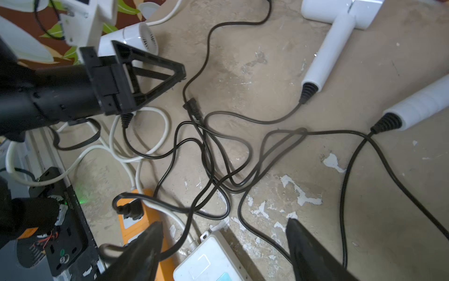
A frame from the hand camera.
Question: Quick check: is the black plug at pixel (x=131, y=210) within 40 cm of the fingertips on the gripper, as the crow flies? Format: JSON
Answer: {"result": true}

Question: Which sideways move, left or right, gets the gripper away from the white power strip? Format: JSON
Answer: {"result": "right"}

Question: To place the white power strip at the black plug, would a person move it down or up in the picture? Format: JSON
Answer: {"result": "up"}

